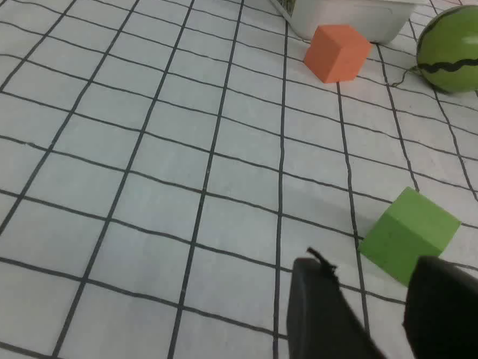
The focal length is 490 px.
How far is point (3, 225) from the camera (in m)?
0.244
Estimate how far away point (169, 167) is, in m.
0.302
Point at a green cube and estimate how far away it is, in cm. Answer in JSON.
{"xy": [408, 235], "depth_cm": 26.0}
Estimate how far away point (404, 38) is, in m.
0.540
